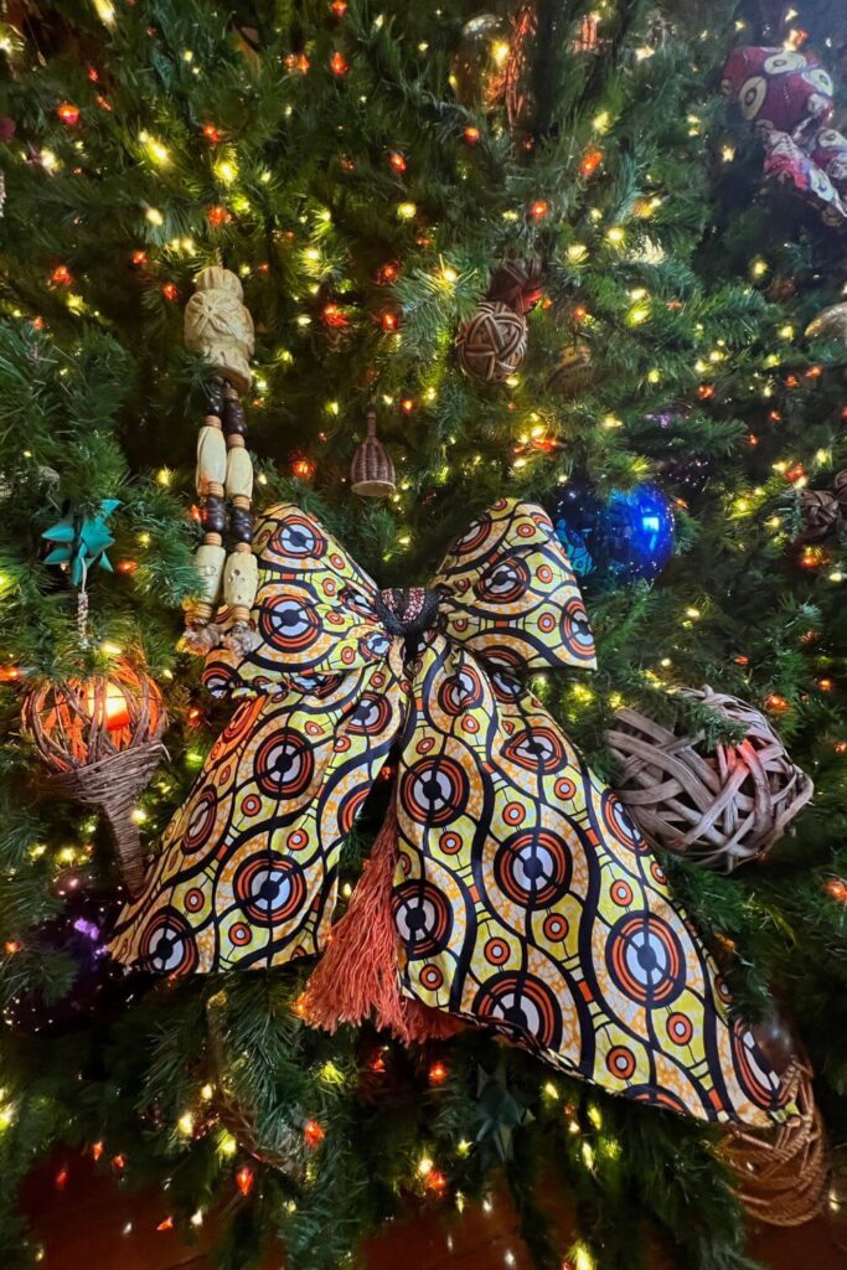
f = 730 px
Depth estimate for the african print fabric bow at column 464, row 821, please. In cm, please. 39.6 cm.
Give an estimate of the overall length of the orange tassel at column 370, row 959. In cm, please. 11.9 cm.
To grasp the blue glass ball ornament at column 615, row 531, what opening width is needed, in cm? 7.5 cm.
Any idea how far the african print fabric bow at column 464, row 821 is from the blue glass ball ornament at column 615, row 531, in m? 0.276 m.
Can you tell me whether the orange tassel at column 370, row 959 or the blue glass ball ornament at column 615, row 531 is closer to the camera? The orange tassel.
